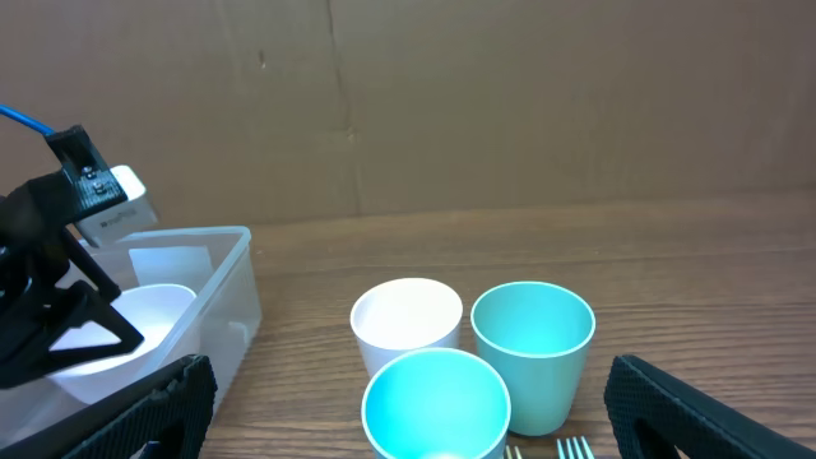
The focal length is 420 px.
Q: Against the container located at (196, 256), is the blue cup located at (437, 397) positioned right or left in this shot?
A: right
Q: Camera-relative depth: does the blue cup move closer or farther to get to the container located at (196, 256)?
A: farther
Q: In image coordinates, must the blue cup move up or down to reach the container located at (196, 256)?
A: up
